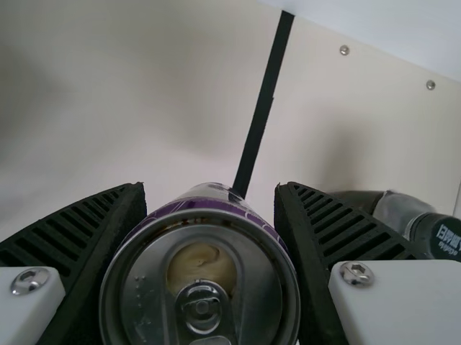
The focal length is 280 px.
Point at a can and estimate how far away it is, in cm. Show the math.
Position in the image: (202, 273)
Edges: (110, 263), (291, 263)
Apparent size = 291 - 110 = 181 px
Physical size ~ 5.0 cm
Depth = focal length * physical size / apparent size = 280 * 5.0 / 181 = 7.7 cm
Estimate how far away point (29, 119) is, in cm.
31.2
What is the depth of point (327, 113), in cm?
37.3
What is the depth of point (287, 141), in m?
0.362
